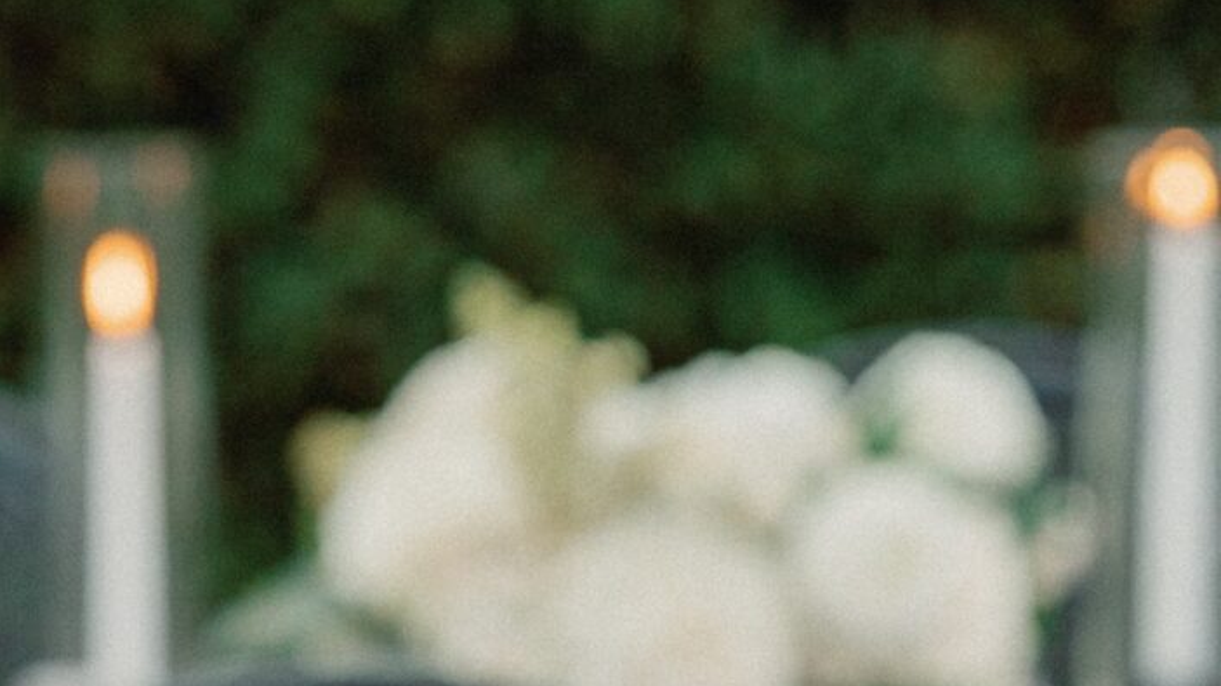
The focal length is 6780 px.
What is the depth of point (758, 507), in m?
4.054
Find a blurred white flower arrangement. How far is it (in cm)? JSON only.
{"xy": [702, 546], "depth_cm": 402.7}
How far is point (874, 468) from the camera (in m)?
4.101
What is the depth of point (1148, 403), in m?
4.105
